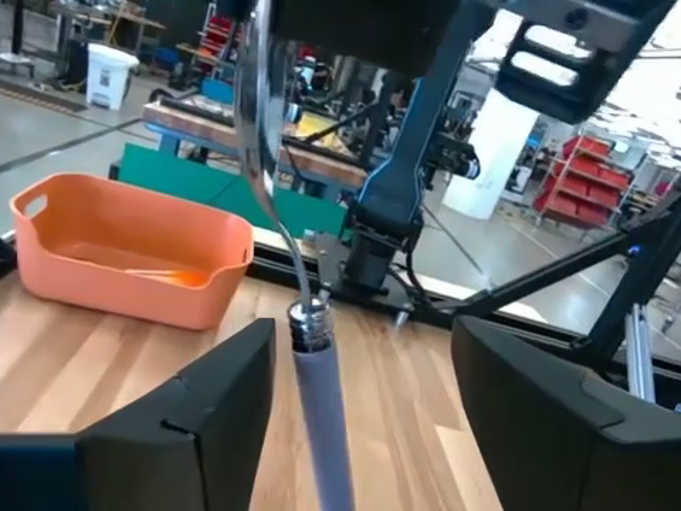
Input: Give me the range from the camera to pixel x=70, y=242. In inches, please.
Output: 19.0
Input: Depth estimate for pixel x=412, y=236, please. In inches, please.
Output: 22.5
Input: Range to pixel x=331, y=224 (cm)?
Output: 160.2
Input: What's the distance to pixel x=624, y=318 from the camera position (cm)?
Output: 64.4
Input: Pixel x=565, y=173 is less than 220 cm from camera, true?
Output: No
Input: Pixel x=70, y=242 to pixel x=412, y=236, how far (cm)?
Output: 38.9
